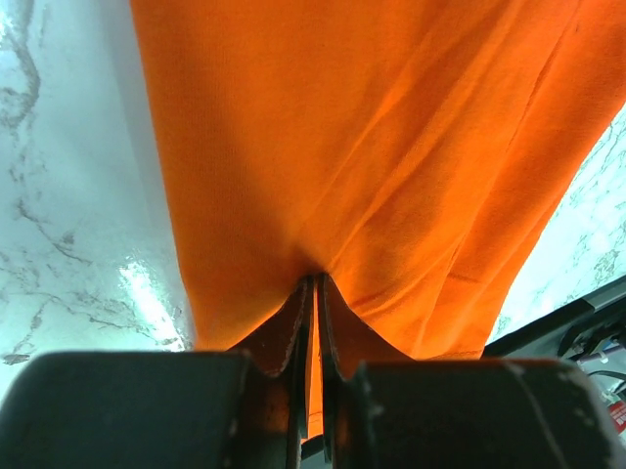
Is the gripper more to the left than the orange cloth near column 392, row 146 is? Yes
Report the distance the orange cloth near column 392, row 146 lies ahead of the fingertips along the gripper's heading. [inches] Roughly 1.0 in ahead of the tips.
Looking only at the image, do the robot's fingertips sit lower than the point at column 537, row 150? Yes.
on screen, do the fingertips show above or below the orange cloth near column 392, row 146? The fingertips appear below the orange cloth near column 392, row 146 in the photo.
